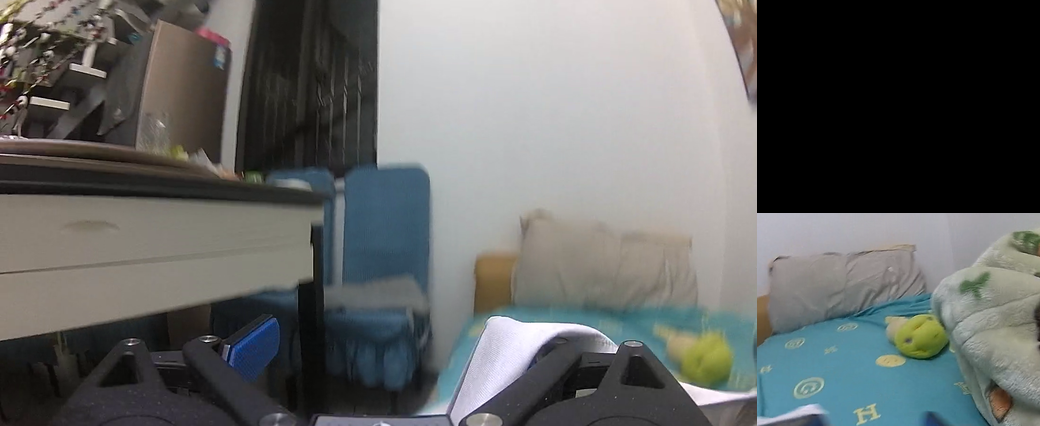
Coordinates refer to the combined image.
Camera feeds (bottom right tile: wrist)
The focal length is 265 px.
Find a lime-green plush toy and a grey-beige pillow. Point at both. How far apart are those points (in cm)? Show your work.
Lime-green plush toy: at (919, 336), depth ≈ 63.9 cm
Grey-beige pillow: at (844, 287), depth ≈ 107.8 cm
Difference across the image ≈ 32.6 cm
Depth difference = 107.8 - 63.9 = 43.9 cm
Total distance = sqrt(difference across the image^2 + depth difference^2) = sqrt(32.6^2 + 43.9^2) = 54.7 cm
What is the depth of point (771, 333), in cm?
113.7
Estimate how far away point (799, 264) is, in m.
1.104
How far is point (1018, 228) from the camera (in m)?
0.824
